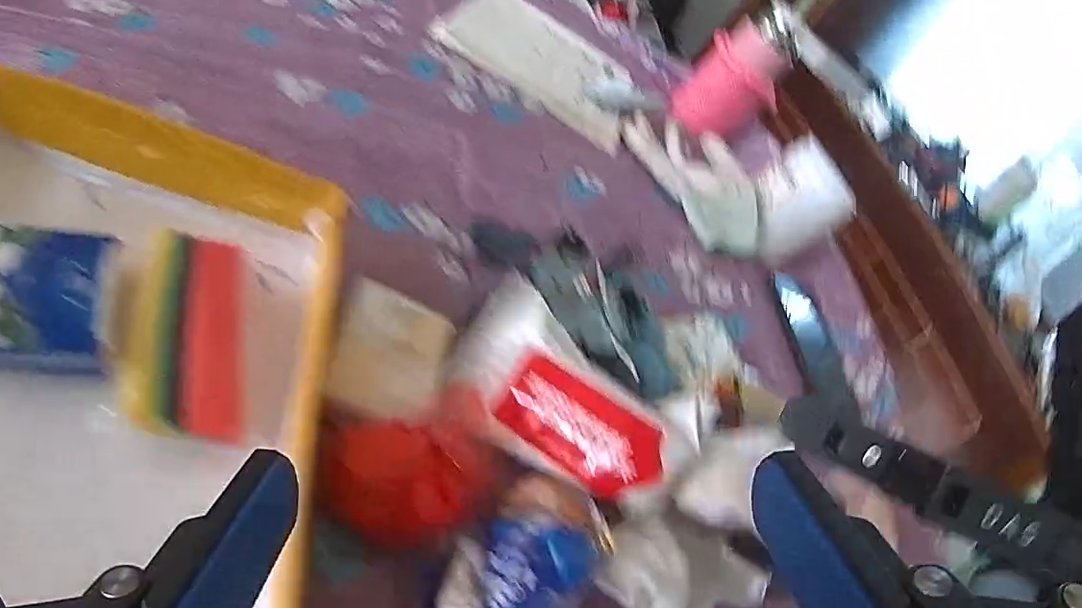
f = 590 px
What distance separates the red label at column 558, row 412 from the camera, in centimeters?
24.6 centimeters
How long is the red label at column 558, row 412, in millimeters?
78 millimeters
